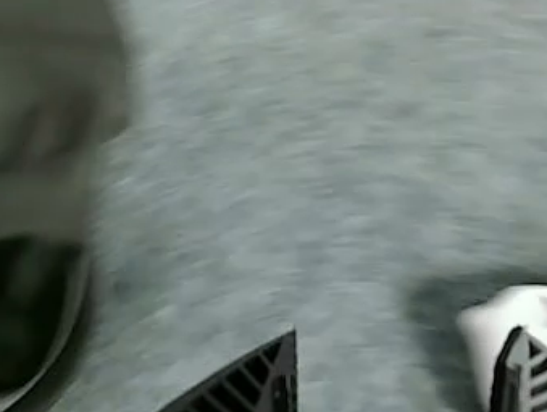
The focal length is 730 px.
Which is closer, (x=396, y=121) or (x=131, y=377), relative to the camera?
(x=131, y=377)

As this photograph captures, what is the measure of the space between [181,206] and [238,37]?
0.223 feet

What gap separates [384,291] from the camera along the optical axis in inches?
9.45

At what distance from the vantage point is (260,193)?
0.255 m

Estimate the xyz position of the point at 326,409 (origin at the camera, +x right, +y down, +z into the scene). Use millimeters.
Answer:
(17, 65, 229)

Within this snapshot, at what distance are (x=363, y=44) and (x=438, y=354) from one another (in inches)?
4.58

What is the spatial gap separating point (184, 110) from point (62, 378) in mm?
101

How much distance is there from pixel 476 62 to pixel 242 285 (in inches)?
4.65

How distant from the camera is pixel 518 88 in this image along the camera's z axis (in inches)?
10.31

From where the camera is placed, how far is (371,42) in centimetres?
27.1

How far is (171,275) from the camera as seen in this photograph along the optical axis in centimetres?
24.6

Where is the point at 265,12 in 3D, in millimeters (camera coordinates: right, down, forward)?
(-3, -72, 278)

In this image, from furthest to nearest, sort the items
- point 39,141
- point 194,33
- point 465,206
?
point 194,33 → point 465,206 → point 39,141

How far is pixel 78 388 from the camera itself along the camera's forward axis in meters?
0.236

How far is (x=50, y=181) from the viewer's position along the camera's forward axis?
0.219 meters

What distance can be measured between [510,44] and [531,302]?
100 mm

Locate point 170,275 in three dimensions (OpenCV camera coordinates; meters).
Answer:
(-0.034, 0.023, 0.247)

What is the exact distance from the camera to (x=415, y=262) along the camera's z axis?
24.3cm

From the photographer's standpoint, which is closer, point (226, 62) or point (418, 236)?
point (418, 236)

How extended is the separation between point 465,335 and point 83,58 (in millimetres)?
160

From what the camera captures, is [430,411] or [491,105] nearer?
[430,411]

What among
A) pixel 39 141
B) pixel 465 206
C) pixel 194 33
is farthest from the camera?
pixel 194 33

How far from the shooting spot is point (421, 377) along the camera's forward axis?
0.230m
